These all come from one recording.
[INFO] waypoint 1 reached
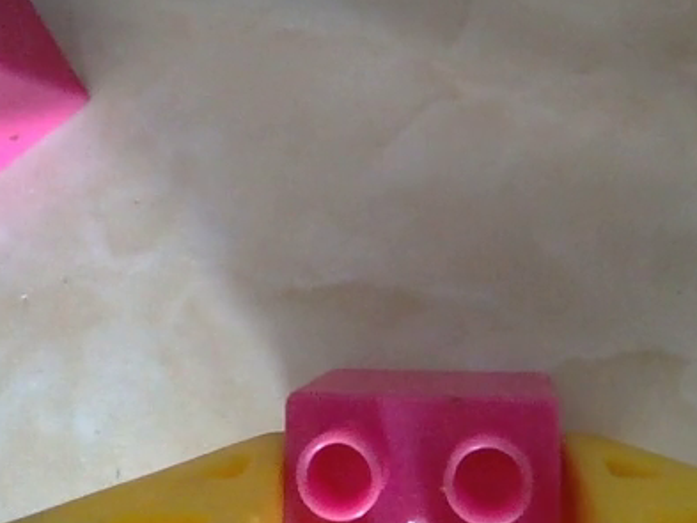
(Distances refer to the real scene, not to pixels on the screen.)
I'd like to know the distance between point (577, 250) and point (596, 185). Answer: I'd say 0.9 cm.
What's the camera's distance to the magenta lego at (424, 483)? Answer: It's 7.9 cm away.
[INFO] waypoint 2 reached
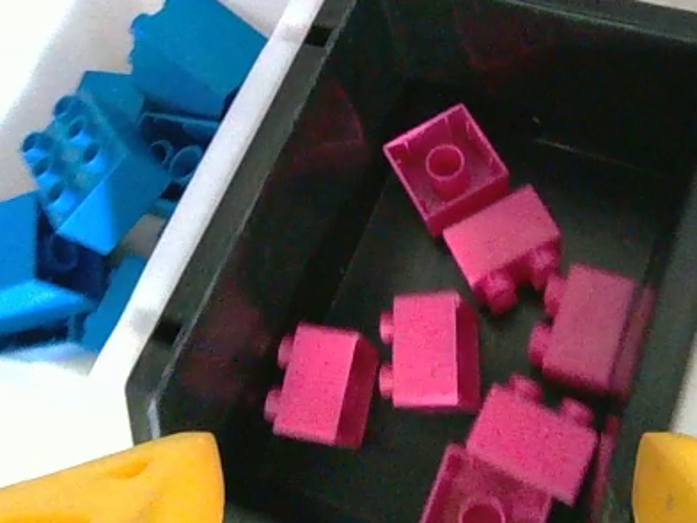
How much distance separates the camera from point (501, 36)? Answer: Approximately 19.7 cm.
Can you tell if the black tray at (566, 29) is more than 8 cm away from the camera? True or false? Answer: True
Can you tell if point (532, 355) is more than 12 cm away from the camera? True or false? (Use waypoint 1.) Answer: False
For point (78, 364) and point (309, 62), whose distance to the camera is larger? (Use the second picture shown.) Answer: The more distant is point (78, 364).
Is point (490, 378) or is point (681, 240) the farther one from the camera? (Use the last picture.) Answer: Point (490, 378), it's more distant.
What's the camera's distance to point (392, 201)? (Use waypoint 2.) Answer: Maybe 25.5 cm.
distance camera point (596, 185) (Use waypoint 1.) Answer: About 9.3 cm from the camera.
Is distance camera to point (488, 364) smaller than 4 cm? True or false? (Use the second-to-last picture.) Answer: False
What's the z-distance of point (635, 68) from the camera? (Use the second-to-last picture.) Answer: Approximately 9.2 cm.
